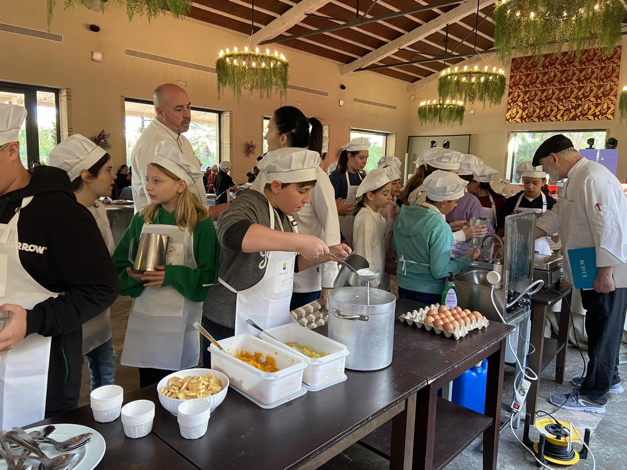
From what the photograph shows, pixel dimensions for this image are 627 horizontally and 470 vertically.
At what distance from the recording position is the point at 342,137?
12.3 metres

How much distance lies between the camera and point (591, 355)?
105 inches

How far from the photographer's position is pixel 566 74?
10914 millimetres

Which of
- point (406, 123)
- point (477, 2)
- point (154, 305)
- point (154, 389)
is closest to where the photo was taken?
point (154, 389)

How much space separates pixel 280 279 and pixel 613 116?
11751 millimetres

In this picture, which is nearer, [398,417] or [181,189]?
[398,417]

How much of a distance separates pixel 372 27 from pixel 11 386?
416 inches

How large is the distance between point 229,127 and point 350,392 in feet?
29.7

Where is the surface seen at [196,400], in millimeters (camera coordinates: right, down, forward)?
(-284, 402, 1079)

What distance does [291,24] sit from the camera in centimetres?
880

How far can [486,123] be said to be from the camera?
1259 centimetres

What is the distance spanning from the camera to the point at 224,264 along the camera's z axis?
1636 mm

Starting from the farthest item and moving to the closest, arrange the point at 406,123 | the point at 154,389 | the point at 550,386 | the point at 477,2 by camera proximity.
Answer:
the point at 406,123 → the point at 477,2 → the point at 550,386 → the point at 154,389

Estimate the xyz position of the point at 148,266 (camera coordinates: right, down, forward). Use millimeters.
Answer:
(-649, 124, 1756)

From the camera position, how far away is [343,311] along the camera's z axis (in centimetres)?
138

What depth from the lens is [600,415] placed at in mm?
2570

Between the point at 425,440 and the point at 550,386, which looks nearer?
the point at 425,440

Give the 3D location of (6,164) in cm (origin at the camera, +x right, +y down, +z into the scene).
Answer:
(-80, -18, 115)

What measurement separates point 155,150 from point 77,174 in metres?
0.48

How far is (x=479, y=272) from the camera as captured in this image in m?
2.27

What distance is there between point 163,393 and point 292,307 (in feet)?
4.24

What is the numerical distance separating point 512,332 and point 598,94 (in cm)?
1103

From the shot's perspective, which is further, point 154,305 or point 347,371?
point 154,305
